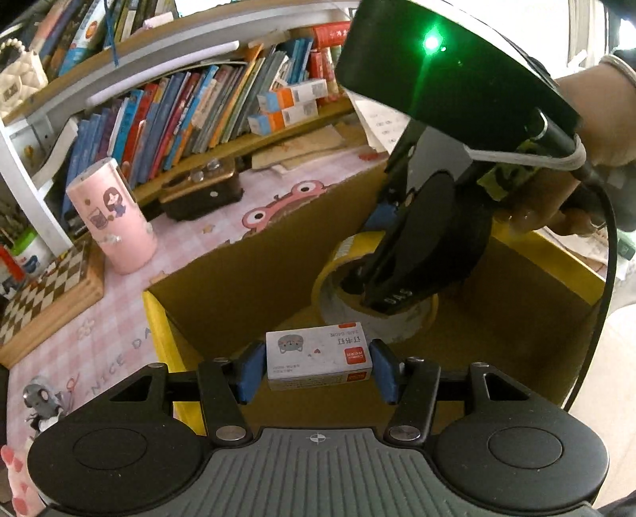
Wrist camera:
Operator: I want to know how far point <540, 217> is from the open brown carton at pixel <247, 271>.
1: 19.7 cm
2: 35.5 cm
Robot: 1
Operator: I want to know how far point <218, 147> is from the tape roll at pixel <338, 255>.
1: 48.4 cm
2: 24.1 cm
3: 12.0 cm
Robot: 1
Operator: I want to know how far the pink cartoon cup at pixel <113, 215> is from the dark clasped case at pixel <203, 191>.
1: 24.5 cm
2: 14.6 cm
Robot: 2
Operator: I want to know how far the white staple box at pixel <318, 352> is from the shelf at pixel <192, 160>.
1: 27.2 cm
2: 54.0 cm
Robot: 2
